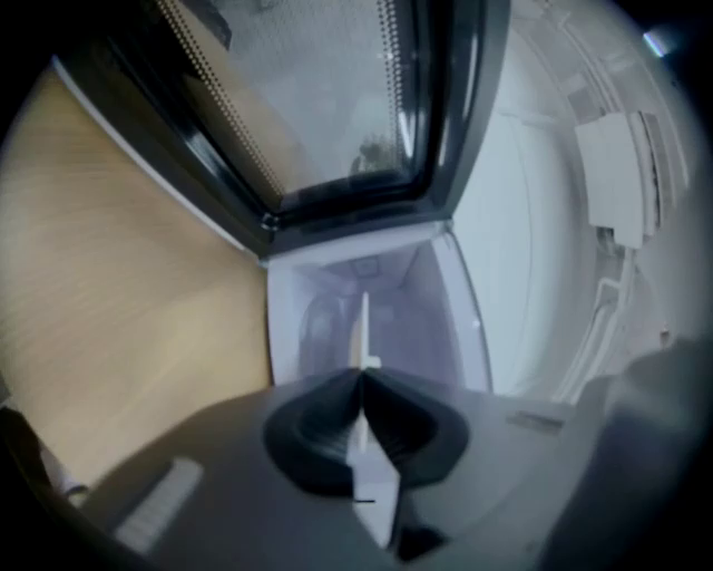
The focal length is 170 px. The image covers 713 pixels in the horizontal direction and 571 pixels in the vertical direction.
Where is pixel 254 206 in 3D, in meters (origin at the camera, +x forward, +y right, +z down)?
(0.127, -0.091, -0.069)

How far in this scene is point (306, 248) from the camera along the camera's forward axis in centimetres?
18.7

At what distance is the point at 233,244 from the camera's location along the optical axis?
0.498 ft

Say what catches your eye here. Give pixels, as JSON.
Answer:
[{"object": "plate", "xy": [364, 329]}]

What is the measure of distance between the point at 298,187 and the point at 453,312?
191 millimetres

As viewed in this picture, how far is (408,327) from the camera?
39.7 centimetres

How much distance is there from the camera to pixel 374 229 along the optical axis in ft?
0.570

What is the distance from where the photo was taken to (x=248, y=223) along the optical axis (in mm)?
136

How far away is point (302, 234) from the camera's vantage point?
16.4cm

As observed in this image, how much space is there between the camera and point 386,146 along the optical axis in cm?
10.3

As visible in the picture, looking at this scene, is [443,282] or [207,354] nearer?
[207,354]

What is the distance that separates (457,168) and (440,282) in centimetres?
11.6

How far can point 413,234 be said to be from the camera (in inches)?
7.21

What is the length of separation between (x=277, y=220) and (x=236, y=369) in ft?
0.496

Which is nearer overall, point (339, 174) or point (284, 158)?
point (284, 158)

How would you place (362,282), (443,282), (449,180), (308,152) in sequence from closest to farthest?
(308,152) < (449,180) < (443,282) < (362,282)

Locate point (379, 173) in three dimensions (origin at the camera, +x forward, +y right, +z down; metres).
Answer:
(0.127, 0.018, -0.094)

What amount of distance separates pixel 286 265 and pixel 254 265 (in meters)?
0.041
